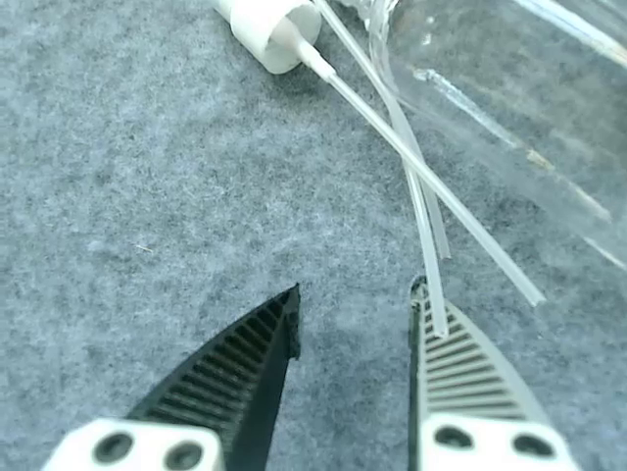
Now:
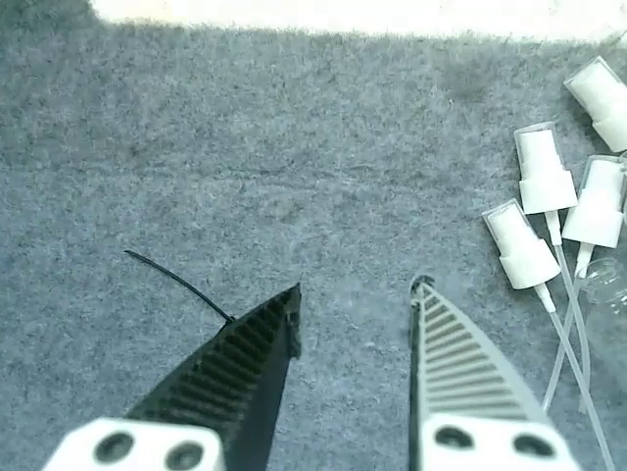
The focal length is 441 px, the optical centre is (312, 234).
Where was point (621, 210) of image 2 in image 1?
out of view
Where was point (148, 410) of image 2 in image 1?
on the gripper
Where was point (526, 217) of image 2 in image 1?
out of view
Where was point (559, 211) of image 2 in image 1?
out of view
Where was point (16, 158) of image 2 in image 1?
out of view
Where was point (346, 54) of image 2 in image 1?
out of view
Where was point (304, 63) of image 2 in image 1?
out of view
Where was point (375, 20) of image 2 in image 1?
out of view
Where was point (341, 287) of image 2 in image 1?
[49, 179]
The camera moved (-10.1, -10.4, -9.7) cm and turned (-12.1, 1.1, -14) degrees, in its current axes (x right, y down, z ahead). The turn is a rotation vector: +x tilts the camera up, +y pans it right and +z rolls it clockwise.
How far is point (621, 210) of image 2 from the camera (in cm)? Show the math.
Same point in image 1: out of view, so can't triangulate
Estimated depth ≈ 20.8 cm
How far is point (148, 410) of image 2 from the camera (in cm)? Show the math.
Same point in image 1: it moves with the camera, so can't triangulate
Estimated depth ≈ 8.6 cm
